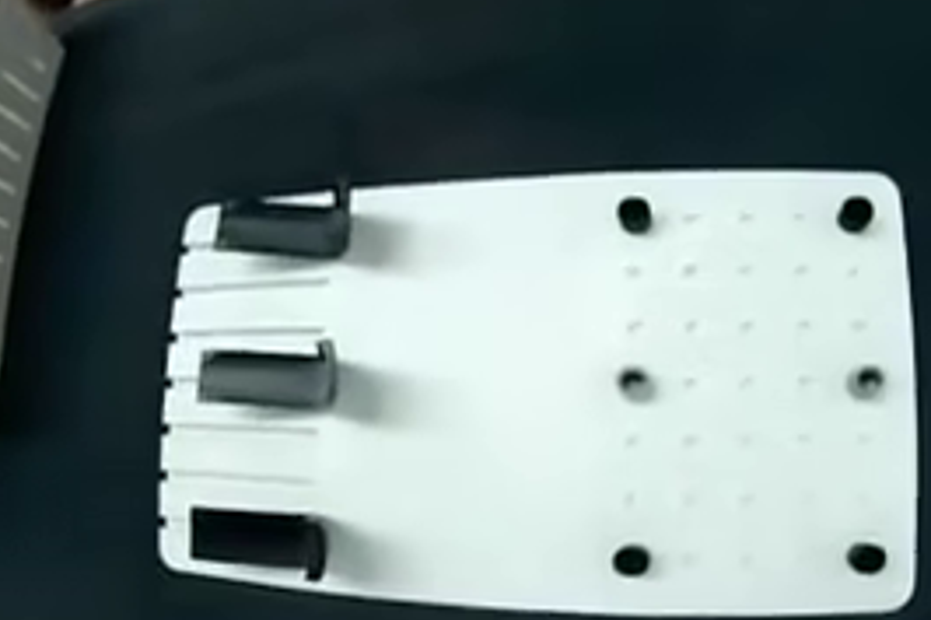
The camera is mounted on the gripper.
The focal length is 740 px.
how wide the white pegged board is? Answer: 15.8cm
